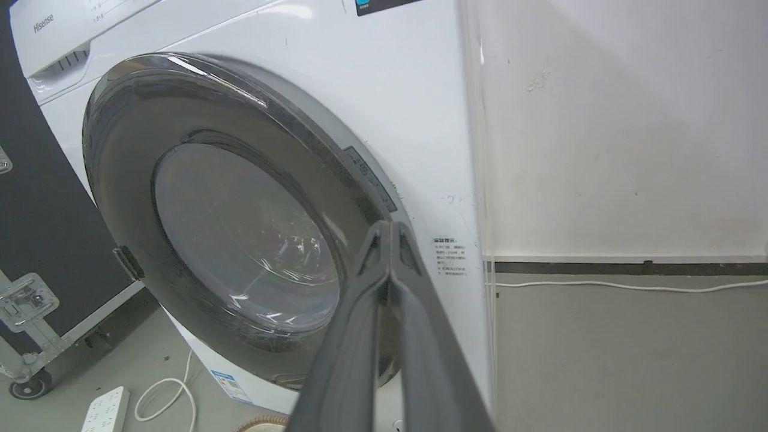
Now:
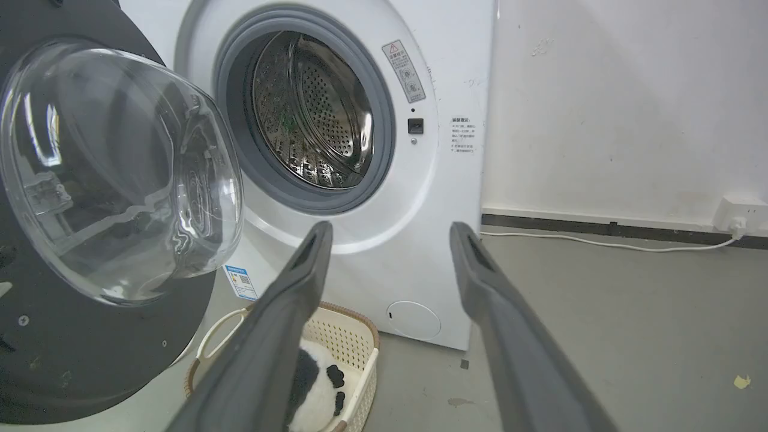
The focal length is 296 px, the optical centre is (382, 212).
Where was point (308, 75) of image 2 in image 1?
hidden
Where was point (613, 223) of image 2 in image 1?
[648, 262]
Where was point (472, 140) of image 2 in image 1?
[463, 262]
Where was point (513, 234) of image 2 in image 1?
[534, 283]
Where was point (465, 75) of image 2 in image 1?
[441, 190]
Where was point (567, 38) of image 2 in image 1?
[565, 69]
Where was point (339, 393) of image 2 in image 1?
out of view
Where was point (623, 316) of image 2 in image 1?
[678, 391]
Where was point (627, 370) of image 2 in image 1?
out of view
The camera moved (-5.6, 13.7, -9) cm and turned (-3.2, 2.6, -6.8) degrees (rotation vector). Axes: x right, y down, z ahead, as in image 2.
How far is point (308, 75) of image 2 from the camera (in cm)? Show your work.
In image 1: hidden, so can't triangulate
Estimated depth ≈ 71.4 cm
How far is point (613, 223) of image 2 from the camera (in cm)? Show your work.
In image 1: (648, 262)
Lens distortion: too large to triangulate
Estimated depth ≈ 90.2 cm
